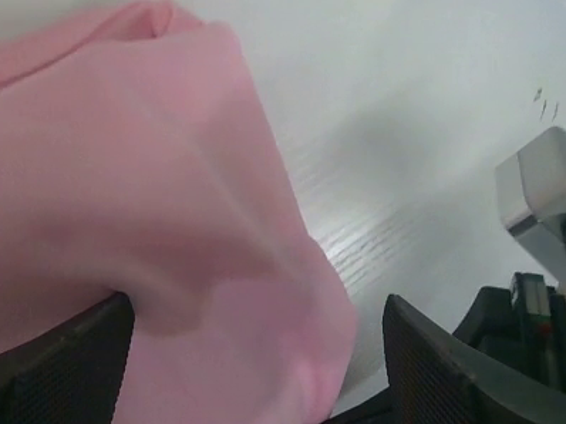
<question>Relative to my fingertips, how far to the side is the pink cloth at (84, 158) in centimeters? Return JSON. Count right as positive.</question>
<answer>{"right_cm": -4.8}</answer>
